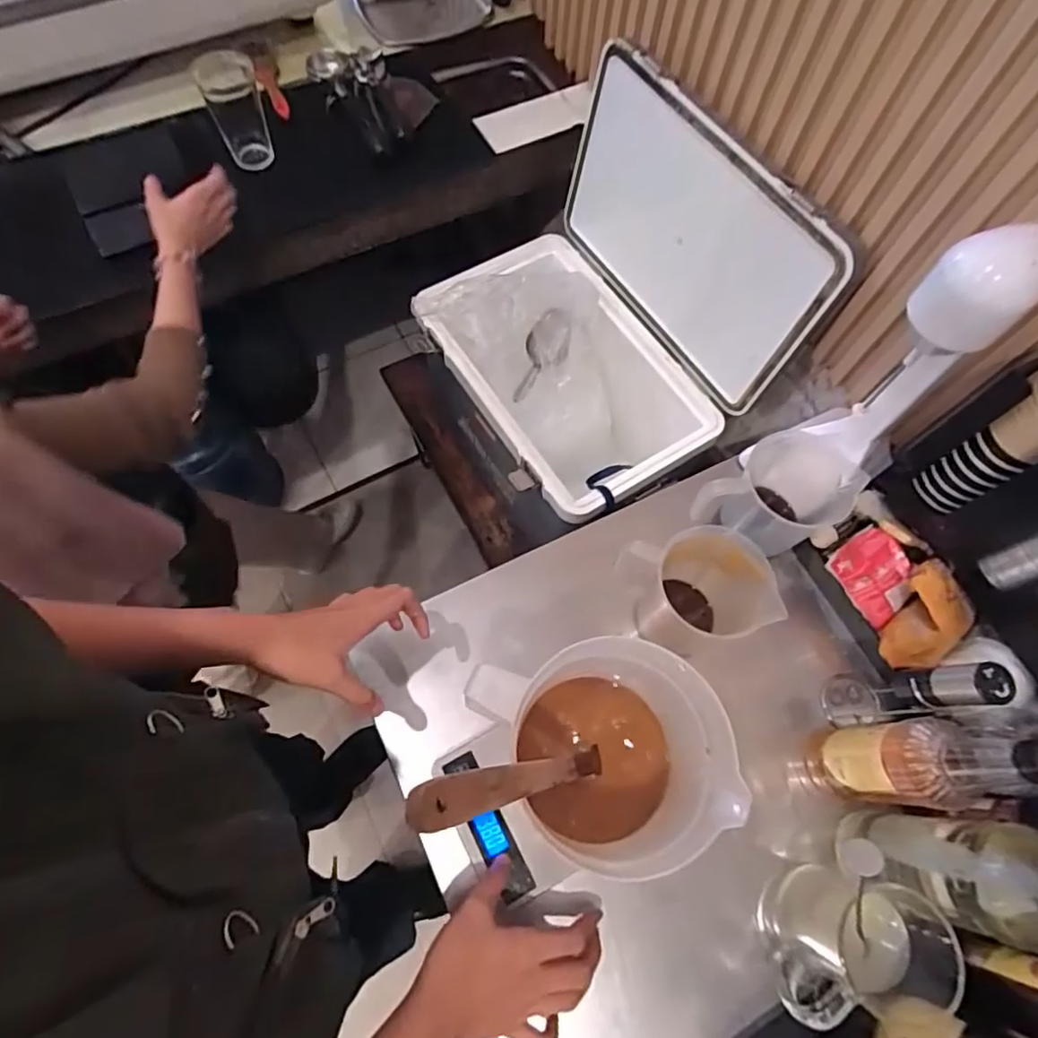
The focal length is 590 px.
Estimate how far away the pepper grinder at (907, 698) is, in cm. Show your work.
Endpoints: (821, 702), (1015, 684)
True span ≈ 19.3 cm
Span in the image = √((1015 - 821)² + (702 - 684)²) = 195 px
Distance from the camera = focal length · true span / span in the image = 590 · 19.3 / 195 = 58.4 cm
